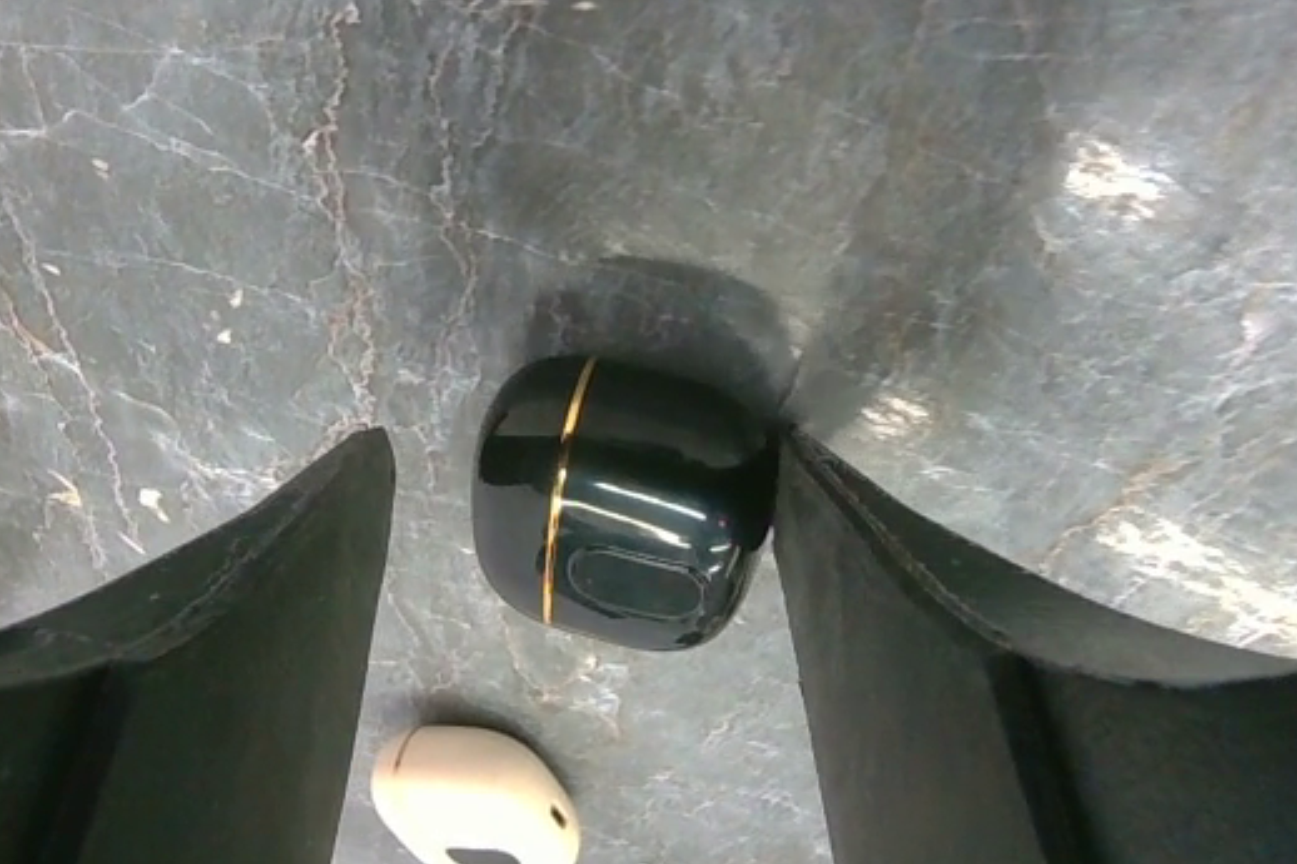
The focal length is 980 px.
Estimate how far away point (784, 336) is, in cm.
13.6
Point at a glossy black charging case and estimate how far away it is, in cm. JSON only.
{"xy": [624, 502], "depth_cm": 13.4}
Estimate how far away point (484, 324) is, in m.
0.15
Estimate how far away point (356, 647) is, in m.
0.12
